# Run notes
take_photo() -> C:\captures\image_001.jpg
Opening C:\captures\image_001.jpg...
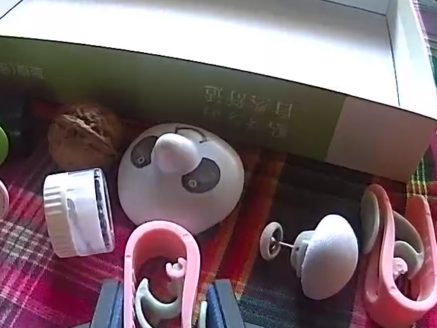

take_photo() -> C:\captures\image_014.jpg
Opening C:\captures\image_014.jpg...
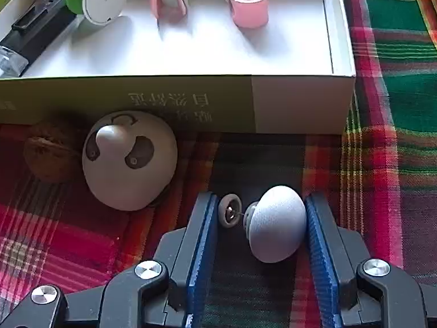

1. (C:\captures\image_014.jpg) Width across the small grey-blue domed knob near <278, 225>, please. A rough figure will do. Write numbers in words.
twenty millimetres
